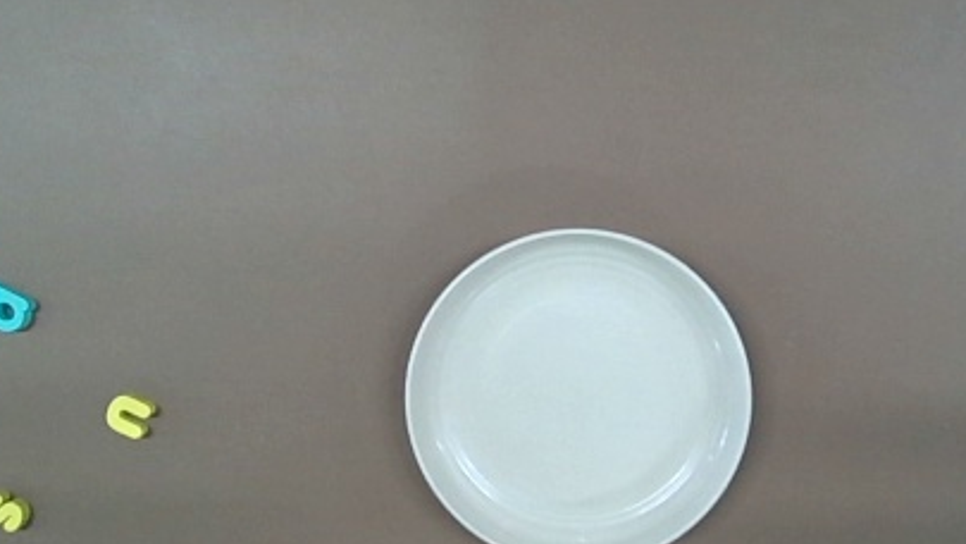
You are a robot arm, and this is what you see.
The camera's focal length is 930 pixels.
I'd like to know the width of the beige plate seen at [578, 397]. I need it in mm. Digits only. 199
